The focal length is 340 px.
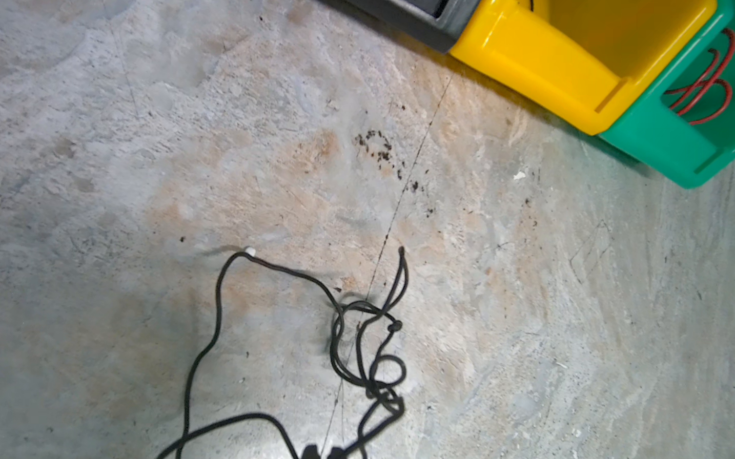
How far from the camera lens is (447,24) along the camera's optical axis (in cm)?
17.1

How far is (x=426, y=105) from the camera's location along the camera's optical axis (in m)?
0.207

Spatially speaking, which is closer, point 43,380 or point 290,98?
point 43,380

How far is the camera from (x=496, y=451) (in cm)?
19.4

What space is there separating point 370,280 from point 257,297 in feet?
0.184

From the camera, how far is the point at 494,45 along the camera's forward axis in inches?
7.26

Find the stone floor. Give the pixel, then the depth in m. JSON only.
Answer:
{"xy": [47, 161], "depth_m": 0.107}

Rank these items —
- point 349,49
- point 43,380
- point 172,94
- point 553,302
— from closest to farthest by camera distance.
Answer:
point 43,380 < point 172,94 < point 349,49 < point 553,302

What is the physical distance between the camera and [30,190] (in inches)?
4.06

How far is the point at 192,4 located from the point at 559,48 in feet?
0.585

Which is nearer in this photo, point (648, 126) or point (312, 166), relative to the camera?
point (312, 166)

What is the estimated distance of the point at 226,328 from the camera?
0.129 m

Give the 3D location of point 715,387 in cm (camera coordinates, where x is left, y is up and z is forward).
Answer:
(-30.1, -13.1, 33.8)

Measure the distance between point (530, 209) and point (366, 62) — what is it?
13.6 cm

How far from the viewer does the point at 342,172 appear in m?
0.170

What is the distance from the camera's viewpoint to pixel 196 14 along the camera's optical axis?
0.145 m

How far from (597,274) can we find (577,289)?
1.05 inches

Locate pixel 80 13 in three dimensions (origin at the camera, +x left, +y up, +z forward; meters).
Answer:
(0.106, 0.075, 0.121)
